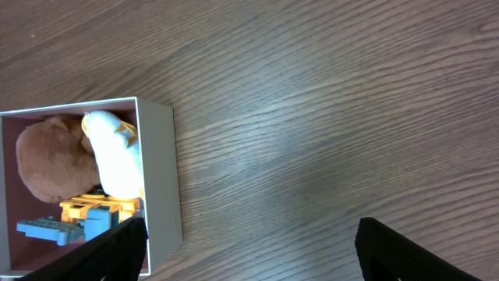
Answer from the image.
Relative to my fingertips, how far to the side is the white plush duck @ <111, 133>, in m?
left 0.165 m
What's the vertical misalignment between the gripper heading and the box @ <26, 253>, seen in the wrist cam, in m?
down 0.191 m
how much do we shift the wrist sideways to center the fingers on the brown plush
Report lengths in m.
left 0.230 m
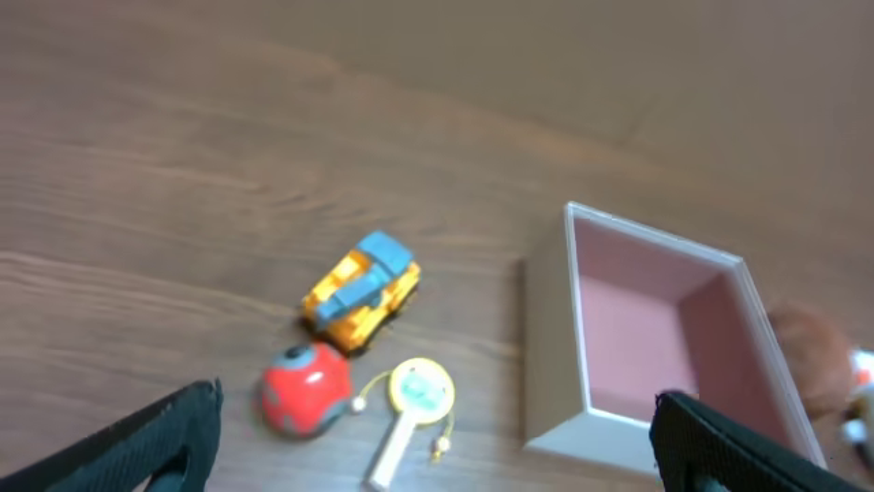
Relative to my fingertips, how far to the side is the yellow toy truck, in m?
left 0.052 m
how much do we shift the wrist sideways to center the fingers on the red ball @ <307, 381>
Report lengths in m.
left 0.080 m
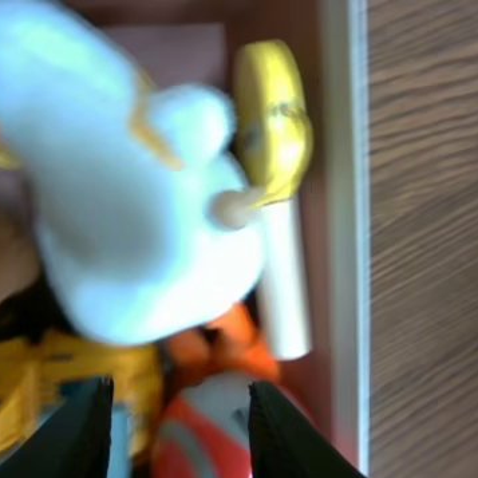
Relative to my fingertips, how far to the side is the white plush duck, in m?
left 0.009 m
